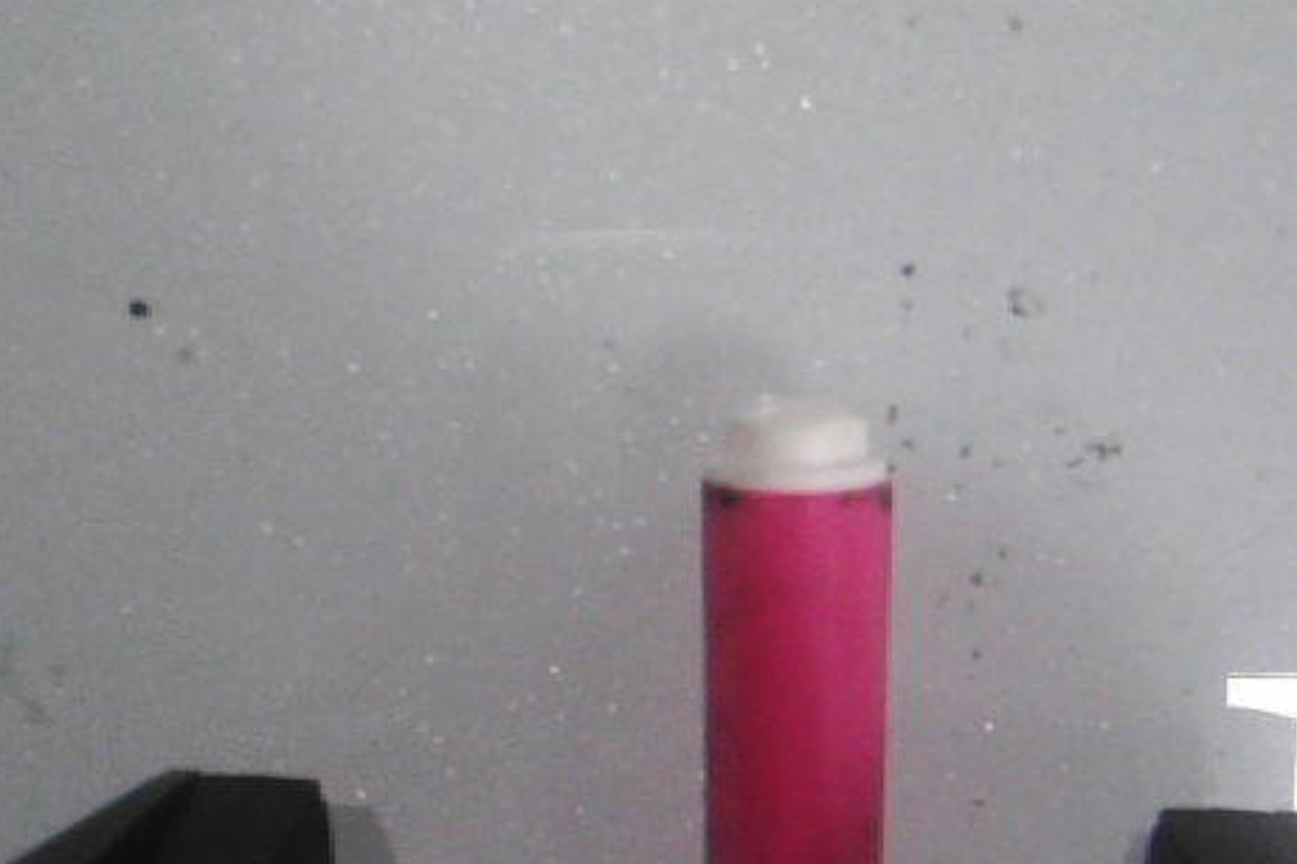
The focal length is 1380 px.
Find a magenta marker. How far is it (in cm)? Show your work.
Location: (794, 485)
Opposite edges: (707, 855), (879, 855)
Apparent span = 879 - 707 = 172 px
True span ≈ 1.5 cm
Depth = focal length · true span / apparent span = 1380 · 1.5 / 172 = 12.0 cm
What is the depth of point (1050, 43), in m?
0.115
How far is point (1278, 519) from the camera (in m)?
0.122
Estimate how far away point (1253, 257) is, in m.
0.118
